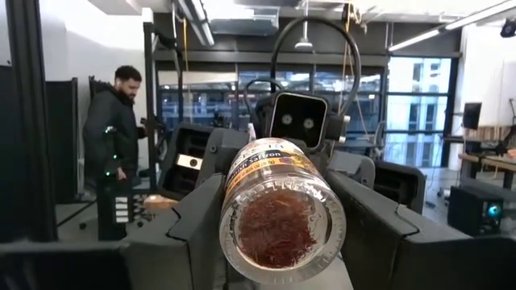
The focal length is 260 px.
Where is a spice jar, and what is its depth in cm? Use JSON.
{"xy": [282, 232], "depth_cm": 8.4}
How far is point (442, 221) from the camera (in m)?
3.107
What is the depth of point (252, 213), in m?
0.081
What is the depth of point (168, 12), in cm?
418.1
